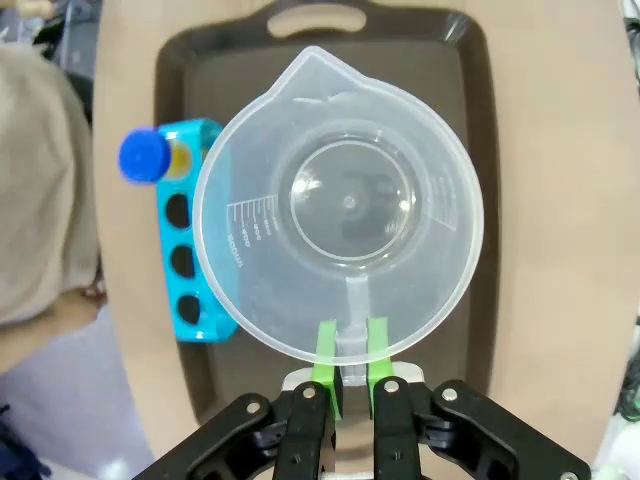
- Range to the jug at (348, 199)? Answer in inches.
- Close to 8.0 inches.
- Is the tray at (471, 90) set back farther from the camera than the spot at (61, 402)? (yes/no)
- no
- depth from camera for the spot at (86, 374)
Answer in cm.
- I'd estimate 143.4 centimeters.
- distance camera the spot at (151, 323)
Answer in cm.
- Estimated at 34.2 centimeters.
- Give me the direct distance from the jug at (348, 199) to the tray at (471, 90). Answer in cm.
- My estimate is 17.0 centimeters.
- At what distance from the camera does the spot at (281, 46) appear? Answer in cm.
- The spot at (281, 46) sits about 28.8 centimeters away.
